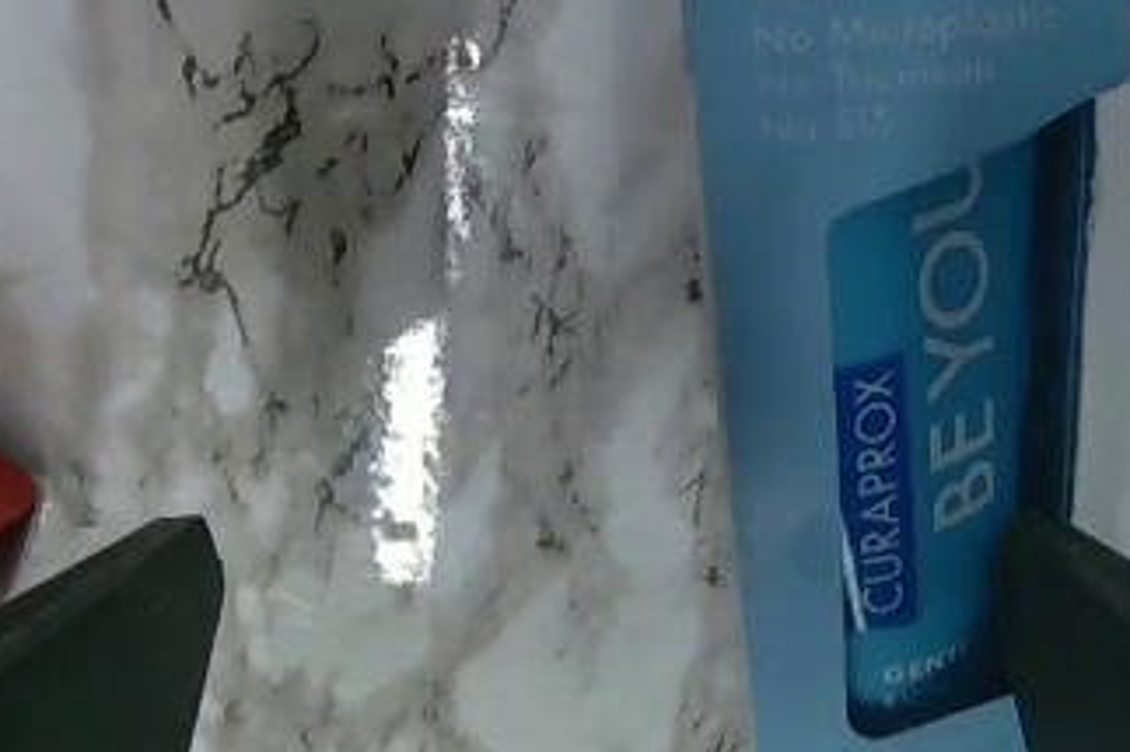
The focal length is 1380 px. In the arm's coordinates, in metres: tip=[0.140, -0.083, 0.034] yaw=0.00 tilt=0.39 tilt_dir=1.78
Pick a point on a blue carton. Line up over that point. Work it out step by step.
Blue carton: pixel (907, 330)
Spot straight below the gripper: (624, 434)
Offset right in the image ≈ 0.029 m
Offset up in the image ≈ 0.033 m
Image right, in the arm's axes = (cos(yaw), sin(yaw)) = (cos(0.00), sin(0.00)) = (1.000, 0.000)
Image up, in the arm's axes = (-sin(yaw), cos(yaw)) = (0.000, 1.000)
Move = offset right × image right + offset up × image up = 0.029 × (1.000, 0.000) + 0.033 × (0.000, 1.000) = (0.029, 0.033) m
Target = tip + move = (0.140, -0.083) + (0.029, 0.033) = (0.169, -0.050) m
Length of the move = √(0.029² + 0.033²) = 0.044 m
Lined up before moving (within 0.02 m)? 0.044 ≥ 0.02, so no
